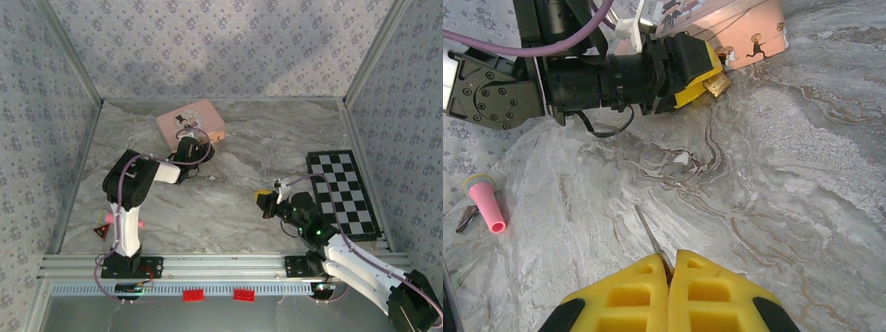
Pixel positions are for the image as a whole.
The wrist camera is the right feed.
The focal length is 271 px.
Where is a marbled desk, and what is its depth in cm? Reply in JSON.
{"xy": [789, 180], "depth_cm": 23.0}
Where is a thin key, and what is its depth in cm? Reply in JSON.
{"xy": [649, 234], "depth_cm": 26.9}
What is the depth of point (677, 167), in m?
0.312
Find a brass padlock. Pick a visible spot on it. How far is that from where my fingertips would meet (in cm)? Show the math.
Where the fingertips would meet: pixel (668, 268), depth ≈ 9.3 cm
Brass padlock: pixel (717, 84), depth ≈ 34.5 cm
Forward = object depth - fingertip depth = 34.5 - 9.3 = 25.2 cm
Right of the fingertips ≈ 6.6 cm
Down from the fingertips ≈ -14.0 cm
Total distance = √(forward² + right² + down²) = √(25.2² + 6.6² + (-14.0)²) = 29.6 cm
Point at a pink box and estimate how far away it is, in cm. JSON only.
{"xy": [747, 35], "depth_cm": 32.8}
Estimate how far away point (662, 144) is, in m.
0.353
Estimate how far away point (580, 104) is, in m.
0.284
